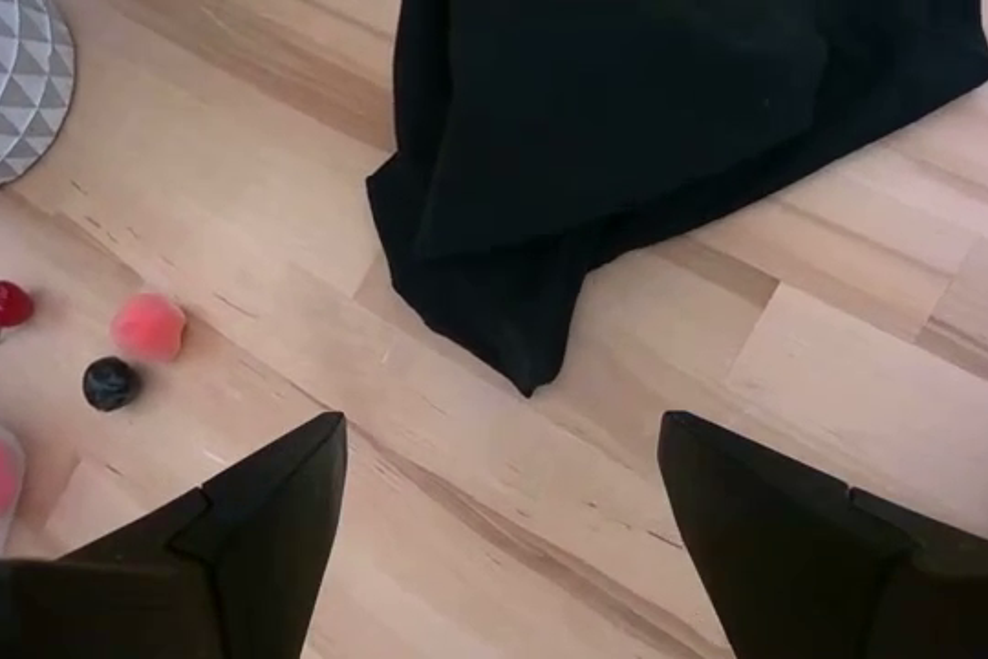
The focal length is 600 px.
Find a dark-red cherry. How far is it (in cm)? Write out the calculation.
Pixel: (0, 301)
Endpoints: (2, 280), (2, 328)
Size in pixels = 328 - 280 = 48 px
Real size: about 2.4 cm
Depth = focal length * real size / size in pixels = 600 * 2.4 / 48 = 30.0 cm
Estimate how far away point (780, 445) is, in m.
0.225
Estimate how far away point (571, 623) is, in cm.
23.6
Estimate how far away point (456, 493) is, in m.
0.252
